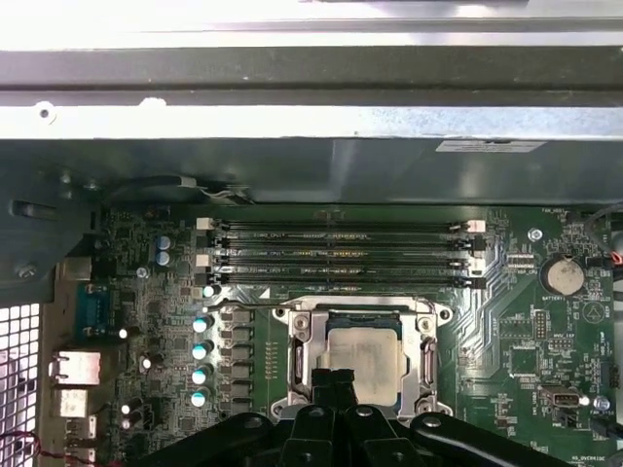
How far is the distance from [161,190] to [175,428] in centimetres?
13.7

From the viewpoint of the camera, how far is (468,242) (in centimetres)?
20.8

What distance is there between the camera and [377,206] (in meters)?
0.223

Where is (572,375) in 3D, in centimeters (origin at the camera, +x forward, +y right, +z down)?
(21.6, 14.9, 7.8)

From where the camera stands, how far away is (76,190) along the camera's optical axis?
172mm

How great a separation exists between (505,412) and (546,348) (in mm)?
43

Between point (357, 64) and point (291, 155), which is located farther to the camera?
point (291, 155)

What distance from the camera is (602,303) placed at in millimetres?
217

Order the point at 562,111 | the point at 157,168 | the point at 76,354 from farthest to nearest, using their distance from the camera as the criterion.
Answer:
the point at 76,354
the point at 157,168
the point at 562,111

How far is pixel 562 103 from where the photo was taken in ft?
0.248

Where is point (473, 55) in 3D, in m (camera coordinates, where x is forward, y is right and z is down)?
(0.076, 0.032, -0.036)

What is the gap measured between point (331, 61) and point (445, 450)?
99 millimetres

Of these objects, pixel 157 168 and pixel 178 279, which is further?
pixel 178 279

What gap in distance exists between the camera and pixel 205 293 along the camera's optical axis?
21.8cm

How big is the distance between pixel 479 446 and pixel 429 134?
0.259ft

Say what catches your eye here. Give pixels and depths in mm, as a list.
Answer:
- coin battery [562, 275]: 213 mm
- green board [506, 322]: 219 mm
- cpu cover [425, 363]: 213 mm

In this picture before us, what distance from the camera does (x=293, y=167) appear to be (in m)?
0.158

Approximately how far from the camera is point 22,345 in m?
0.180
